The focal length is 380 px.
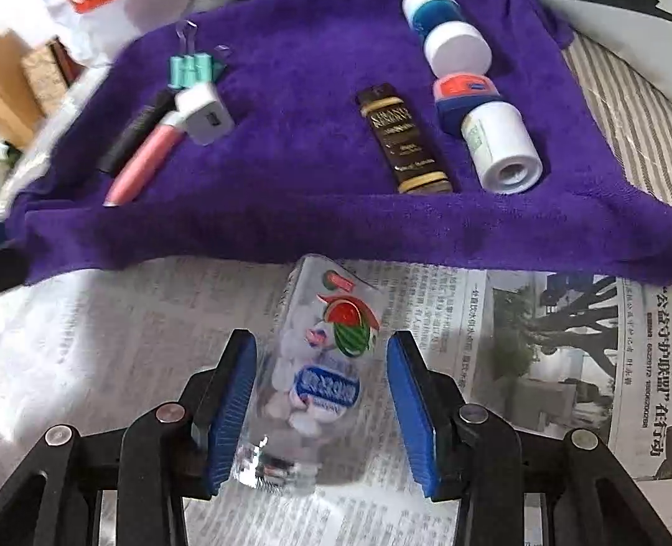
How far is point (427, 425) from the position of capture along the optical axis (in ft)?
0.26

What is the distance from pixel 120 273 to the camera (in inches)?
7.75

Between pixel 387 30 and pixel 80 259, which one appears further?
pixel 387 30

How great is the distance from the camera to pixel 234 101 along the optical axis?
232 millimetres

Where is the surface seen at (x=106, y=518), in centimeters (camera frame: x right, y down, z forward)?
(-10.9, 12.3, 13.3)

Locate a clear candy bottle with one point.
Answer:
(320, 367)

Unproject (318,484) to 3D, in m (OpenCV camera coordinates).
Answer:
(-0.006, 0.080, 0.129)

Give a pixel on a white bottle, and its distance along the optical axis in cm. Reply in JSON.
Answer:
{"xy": [499, 143], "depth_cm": 13.8}

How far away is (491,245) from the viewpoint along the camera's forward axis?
134mm

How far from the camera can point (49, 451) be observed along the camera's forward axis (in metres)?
0.06

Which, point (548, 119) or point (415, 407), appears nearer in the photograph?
point (415, 407)

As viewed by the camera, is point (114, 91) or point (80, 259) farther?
point (114, 91)

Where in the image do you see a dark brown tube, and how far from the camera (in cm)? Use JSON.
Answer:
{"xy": [404, 143], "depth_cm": 17.0}

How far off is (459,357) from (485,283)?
0.03 metres

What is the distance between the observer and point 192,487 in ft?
0.22

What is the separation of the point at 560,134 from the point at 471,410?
129 millimetres

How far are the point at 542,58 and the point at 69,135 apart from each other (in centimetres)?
32.1

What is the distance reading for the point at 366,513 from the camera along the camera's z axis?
4.73 inches

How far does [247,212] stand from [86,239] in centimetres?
11.5

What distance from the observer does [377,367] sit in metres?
0.14
